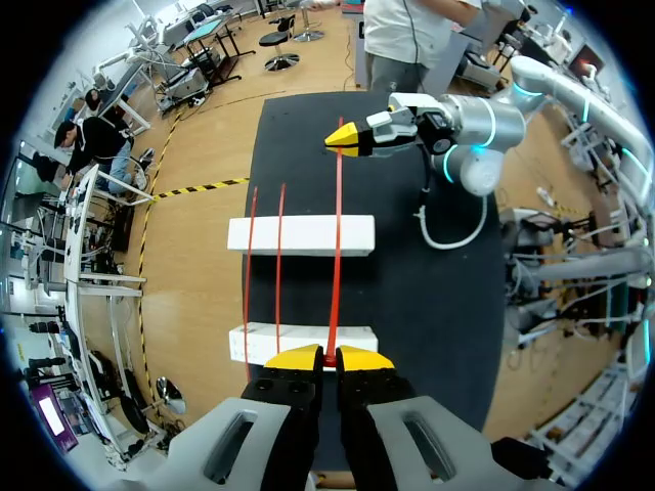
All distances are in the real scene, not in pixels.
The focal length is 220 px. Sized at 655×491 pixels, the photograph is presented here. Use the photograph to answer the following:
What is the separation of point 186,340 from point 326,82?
2.374 meters

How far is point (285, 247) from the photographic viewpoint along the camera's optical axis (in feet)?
1.256

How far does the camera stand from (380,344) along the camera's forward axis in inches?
17.87

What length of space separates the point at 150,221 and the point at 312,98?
1.757 m

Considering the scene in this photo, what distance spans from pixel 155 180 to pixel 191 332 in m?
1.439

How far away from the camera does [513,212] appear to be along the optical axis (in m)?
0.940

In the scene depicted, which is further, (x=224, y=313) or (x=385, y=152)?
(x=224, y=313)

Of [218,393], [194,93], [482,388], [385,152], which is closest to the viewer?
[385,152]

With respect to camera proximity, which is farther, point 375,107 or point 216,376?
point 216,376

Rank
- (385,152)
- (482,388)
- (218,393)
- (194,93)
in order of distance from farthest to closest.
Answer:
(194,93) > (218,393) > (482,388) > (385,152)

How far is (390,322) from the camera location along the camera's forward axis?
1.510ft

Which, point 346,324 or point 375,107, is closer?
point 346,324

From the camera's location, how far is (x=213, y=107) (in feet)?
4.965

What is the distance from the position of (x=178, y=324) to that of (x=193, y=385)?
496mm

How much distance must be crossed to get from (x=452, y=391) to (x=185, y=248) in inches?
67.30

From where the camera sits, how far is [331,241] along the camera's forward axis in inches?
14.95

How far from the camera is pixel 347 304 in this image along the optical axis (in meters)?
0.471

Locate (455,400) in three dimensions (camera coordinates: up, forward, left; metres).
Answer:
(-0.402, 0.416, -0.335)

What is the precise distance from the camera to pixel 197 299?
1269 mm

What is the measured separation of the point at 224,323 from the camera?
1230 millimetres

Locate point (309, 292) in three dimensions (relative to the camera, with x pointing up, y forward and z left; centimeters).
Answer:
(-8.8, 47.9, 5.1)

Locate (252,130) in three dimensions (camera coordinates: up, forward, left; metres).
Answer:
(0.961, 1.423, 0.629)

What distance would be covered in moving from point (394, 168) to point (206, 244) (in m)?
1.317
